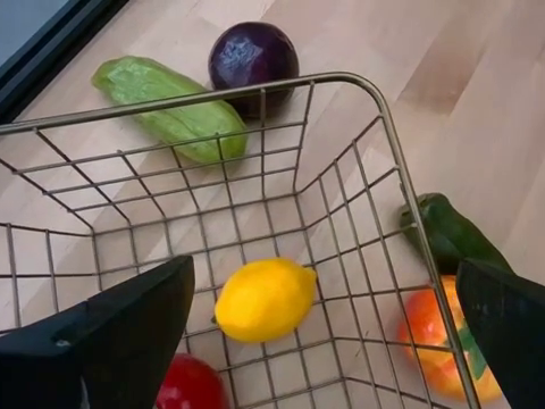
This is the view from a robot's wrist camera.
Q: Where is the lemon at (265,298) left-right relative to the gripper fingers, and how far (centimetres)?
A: left by 3.0 cm
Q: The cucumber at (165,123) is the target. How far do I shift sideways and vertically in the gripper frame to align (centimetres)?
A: left by 10.7 cm and up by 2.2 cm
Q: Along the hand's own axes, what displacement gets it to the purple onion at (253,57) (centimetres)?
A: left by 4.3 cm, up by 6.8 cm and forward by 20.0 cm
